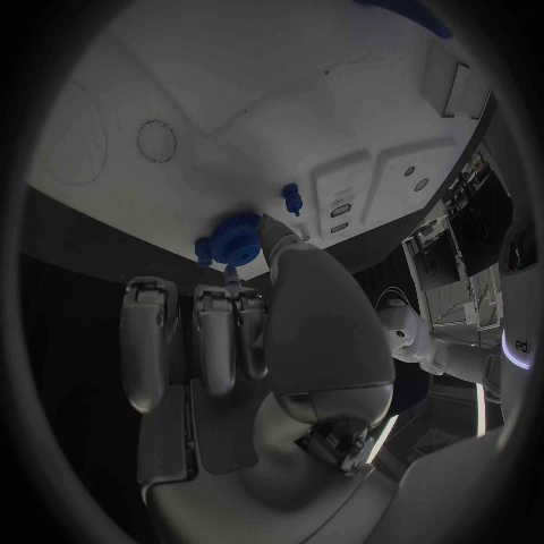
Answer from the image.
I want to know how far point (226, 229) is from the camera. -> 12.7 cm.
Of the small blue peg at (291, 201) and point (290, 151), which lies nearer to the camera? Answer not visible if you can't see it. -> Point (290, 151) is the nearer one.
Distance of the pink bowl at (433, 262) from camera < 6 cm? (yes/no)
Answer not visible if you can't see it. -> not visible
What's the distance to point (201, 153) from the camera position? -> About 7.6 cm.
